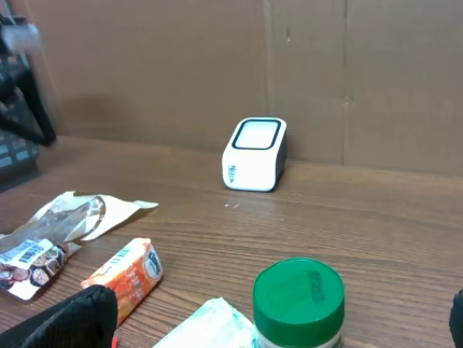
Would moving the gripper 5.4 centimetres in its pointing direction leave it still before the pale green crinkled plastic packet seen at (208,344)?
Answer:
yes
In the left-right direction, how far is the pale green crinkled plastic packet seen at (208,344) from the fingers?
Answer:
Something like 6.0 centimetres to the left.
Would you say the end effector should go up or down, in its camera view, to point directly at the pale green crinkled plastic packet seen at (208,344)?
Answer:
The gripper should go down.
